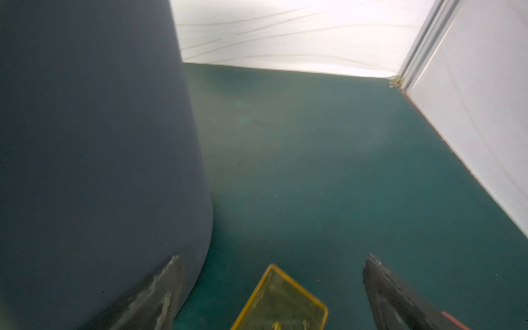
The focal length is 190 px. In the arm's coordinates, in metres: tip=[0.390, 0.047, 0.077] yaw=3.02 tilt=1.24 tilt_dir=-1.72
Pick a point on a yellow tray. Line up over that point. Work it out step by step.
Yellow tray: at (278, 300)
Going straight down, the gripper lands at: (267, 291)
Gap right in the image ≈ 0.009 m
Gap up in the image ≈ -0.005 m
Image right, in the arm's axes = (cos(yaw), sin(yaw)) = (cos(3.02), sin(3.02)) = (-0.993, 0.121)
Image up, in the arm's axes = (-sin(yaw), cos(yaw)) = (-0.121, -0.993)
Move = gap right * image right + gap up * image up = 0.009 * (-0.993, 0.121) + (-0.005) * (-0.121, -0.993) = (-0.008, 0.006) m
Goal = tip + move = (0.390, 0.047) + (-0.008, 0.006) = (0.382, 0.053) m
Length of the move = sqrt((-0.008)^2 + 0.006^2) = 0.010 m
Lined up before the move (within 0.02 m)? 0.010 < 0.02, so yes
